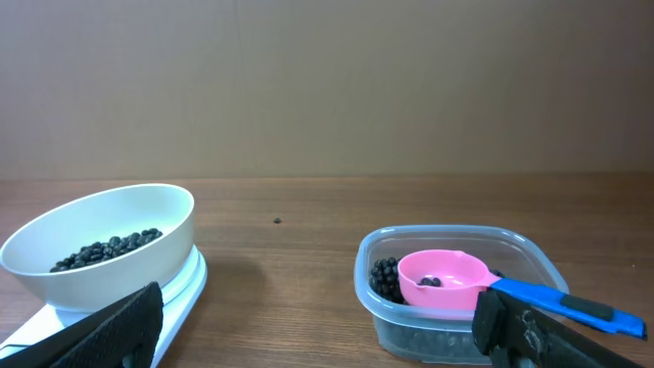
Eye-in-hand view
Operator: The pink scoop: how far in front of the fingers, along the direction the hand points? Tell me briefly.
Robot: The pink scoop is 165 mm ahead.
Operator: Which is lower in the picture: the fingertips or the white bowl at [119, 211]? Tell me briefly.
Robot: The fingertips are lower in the picture.
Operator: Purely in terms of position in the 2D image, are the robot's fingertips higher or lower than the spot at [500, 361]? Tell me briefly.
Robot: The robot's fingertips are higher in the 2D image.
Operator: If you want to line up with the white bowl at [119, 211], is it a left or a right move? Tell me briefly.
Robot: The white bowl? left.
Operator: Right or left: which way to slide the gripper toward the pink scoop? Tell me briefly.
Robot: For the pink scoop, it's right.
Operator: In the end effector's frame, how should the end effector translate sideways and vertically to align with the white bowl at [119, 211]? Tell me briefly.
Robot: It's 250 mm left and 125 mm down.
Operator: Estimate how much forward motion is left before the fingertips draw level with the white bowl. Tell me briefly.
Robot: Around 276 mm forward.
